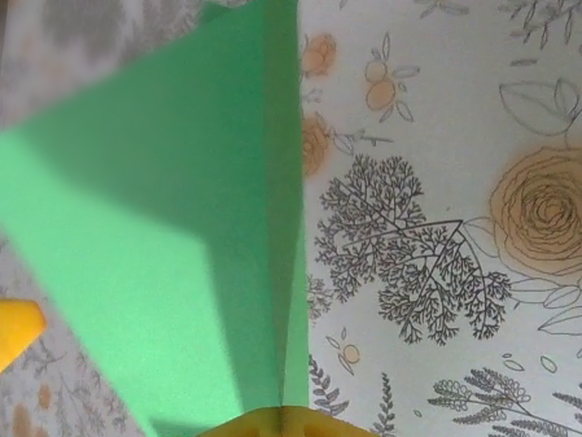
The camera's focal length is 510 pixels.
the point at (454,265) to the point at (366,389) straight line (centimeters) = 6
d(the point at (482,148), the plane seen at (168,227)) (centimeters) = 11
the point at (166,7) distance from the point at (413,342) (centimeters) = 24
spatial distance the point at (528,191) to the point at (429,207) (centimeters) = 3
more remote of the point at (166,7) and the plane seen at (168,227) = point at (166,7)
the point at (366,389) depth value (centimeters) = 19
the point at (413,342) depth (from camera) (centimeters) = 18
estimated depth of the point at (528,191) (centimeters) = 16
